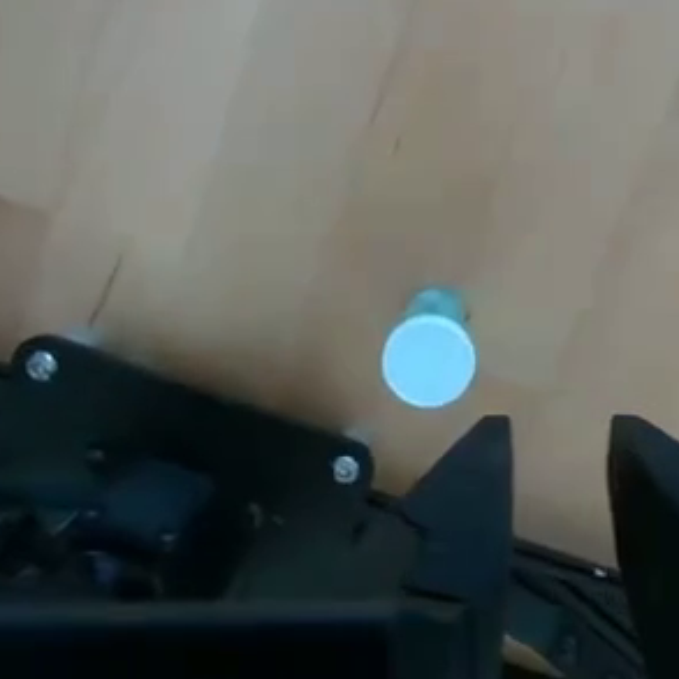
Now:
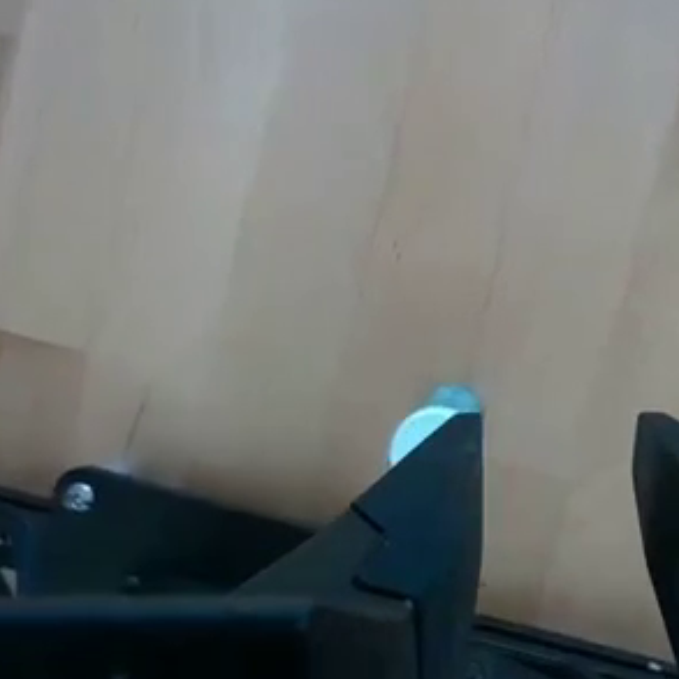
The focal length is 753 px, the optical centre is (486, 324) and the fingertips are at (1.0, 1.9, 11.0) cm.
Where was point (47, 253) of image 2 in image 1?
[8, 102]
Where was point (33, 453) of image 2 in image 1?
out of view
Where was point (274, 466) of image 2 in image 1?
[248, 354]
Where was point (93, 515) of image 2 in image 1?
[56, 387]
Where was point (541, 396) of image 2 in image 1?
[526, 309]
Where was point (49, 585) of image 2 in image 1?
[7, 457]
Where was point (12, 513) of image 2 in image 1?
out of view
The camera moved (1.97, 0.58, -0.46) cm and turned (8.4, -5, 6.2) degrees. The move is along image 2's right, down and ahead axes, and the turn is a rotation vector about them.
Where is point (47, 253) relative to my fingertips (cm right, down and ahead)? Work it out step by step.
Same point in image 1: (8, 102)
Lens distortion: small
Corrected for the turn = (8, 102) rotated by (-8.4, 5, -6.2) degrees = (93, 270)
Disparity in x = 93 - 47 = 46 px
Pixels from centre = 93 - 486 = -393 px
Depth = (focal length × move right - pixels from centre × move ahead) / disparity = (753 × 1.97 - (-393) × (-0.46)) / 46 = (1483.41 - 180.78) / 46 = 1302.63 / 46 = 28.3 cm
Right of the camera ≈ -16.7 cm
Down from the camera ≈ -2.7 cm
Offset = (right, down, depth) - fingertips = (-16.7, -2.7, 28.3) - (1.0, 1.9, 11.0) = (-17.7, -4.6, 17.3) cm
Would the fingertips close on that exact spot? no
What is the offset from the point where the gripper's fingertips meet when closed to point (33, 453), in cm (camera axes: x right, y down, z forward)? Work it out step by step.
Same point in image 1: out of view, so can't triangulate
Depth ≈ 28.4 cm
Right of the camera ≈ -17.3 cm
Down from the camera ≈ 4.9 cm
Offset = (right, down, depth) - fingertips = (-17.3, 4.9, 28.4) - (1.0, 1.9, 11.0) = (-18.3, 3.0, 17.4) cm
Would the fingertips close on that exact spot? no
